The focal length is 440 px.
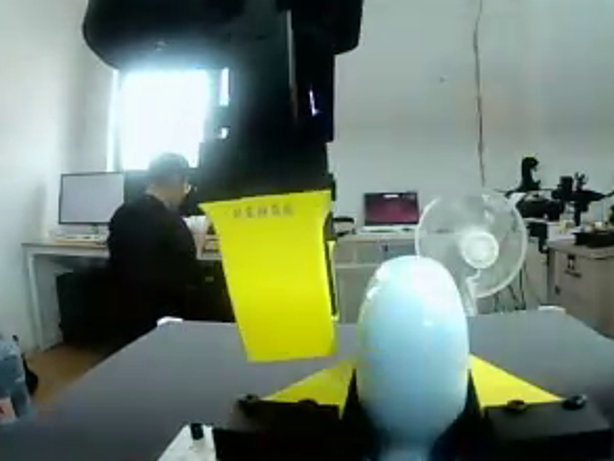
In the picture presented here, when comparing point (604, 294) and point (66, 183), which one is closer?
point (604, 294)

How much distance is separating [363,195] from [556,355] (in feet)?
7.23

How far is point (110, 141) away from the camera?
302.2cm

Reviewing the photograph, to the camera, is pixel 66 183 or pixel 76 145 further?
pixel 76 145

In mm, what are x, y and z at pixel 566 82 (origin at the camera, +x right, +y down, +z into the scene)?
(1660, -963, 2386)

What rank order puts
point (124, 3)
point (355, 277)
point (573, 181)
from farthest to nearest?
point (355, 277) → point (573, 181) → point (124, 3)

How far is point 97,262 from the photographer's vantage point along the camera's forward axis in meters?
2.70

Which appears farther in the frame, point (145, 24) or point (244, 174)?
point (145, 24)

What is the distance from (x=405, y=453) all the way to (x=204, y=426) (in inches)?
13.41

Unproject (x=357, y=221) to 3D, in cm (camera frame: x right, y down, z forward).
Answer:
(30.6, -5.8, 268.2)

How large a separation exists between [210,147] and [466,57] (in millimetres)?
2855

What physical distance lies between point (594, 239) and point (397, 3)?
2.04m

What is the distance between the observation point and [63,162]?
112.66 inches

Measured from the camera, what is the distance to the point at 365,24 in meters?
2.65

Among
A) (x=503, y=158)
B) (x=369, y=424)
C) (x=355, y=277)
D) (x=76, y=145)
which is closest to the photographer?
(x=369, y=424)

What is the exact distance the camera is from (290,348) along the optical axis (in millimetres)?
95

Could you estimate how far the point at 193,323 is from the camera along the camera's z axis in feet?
2.44

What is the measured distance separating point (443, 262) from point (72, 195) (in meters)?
2.55

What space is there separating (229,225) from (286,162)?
1.7cm

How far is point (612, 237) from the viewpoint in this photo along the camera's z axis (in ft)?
4.34

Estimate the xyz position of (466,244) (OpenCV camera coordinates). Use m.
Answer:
(0.405, 0.038, 1.076)

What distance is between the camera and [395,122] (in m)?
2.65

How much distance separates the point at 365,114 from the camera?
2680 mm
